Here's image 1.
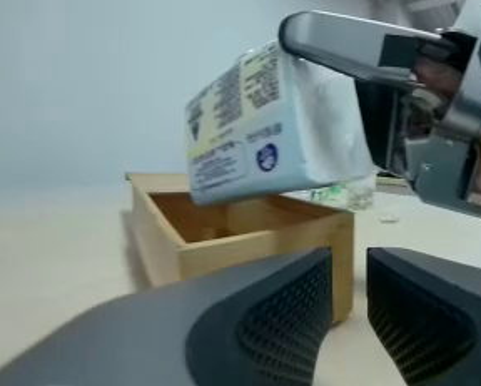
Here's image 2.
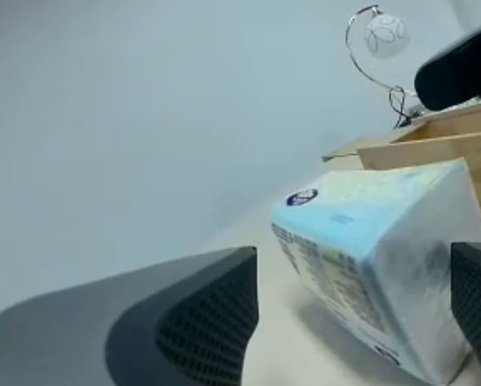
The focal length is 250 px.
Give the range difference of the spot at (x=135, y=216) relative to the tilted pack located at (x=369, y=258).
111.1 cm
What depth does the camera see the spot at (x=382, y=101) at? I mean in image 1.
16.4 cm
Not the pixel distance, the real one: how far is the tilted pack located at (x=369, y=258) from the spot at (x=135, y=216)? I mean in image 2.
122.2 cm
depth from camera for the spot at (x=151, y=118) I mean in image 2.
115.3 cm
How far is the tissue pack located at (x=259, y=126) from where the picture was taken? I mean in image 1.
14.4 cm
